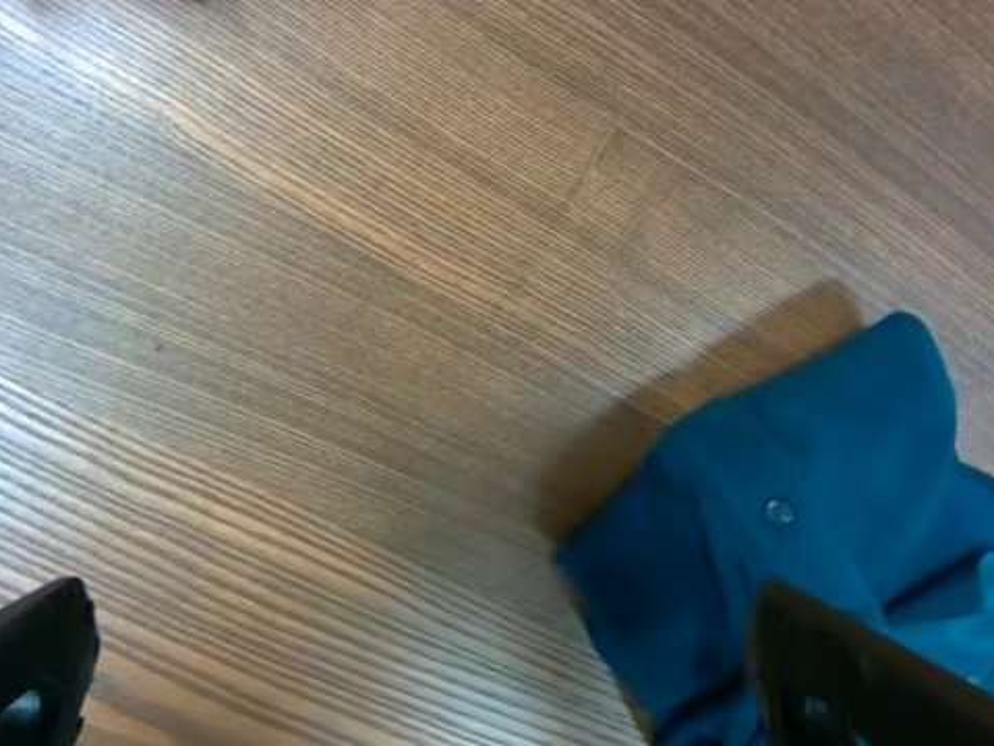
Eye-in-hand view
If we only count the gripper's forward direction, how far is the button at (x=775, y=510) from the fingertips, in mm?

172

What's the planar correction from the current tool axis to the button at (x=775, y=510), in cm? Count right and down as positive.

(15.7, 11.4)

